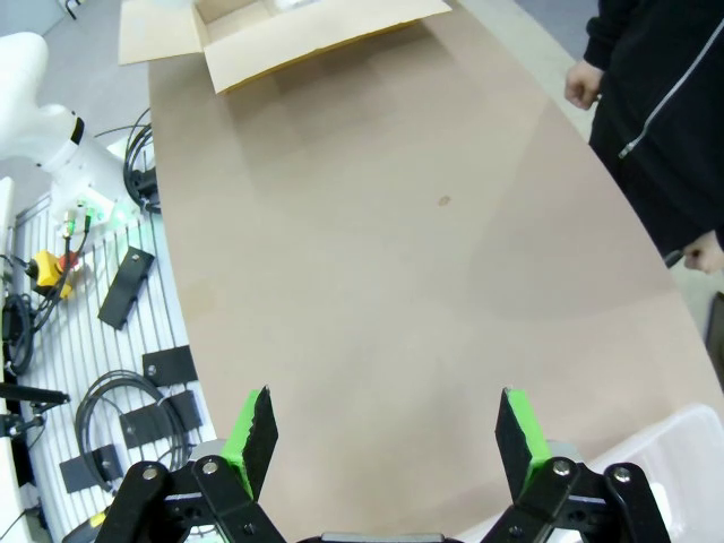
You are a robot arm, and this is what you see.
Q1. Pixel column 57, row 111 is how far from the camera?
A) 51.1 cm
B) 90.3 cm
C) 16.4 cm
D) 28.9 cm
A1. A) 51.1 cm

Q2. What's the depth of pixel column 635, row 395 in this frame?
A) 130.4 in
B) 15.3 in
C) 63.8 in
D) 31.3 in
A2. B) 15.3 in

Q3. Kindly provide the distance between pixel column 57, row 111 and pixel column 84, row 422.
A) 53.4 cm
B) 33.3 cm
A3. A) 53.4 cm

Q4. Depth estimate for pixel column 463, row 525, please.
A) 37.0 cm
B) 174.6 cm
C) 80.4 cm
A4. A) 37.0 cm

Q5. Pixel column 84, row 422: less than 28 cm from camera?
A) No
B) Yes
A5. A) No

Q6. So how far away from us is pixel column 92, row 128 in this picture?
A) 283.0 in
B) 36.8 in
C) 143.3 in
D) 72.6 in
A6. D) 72.6 in

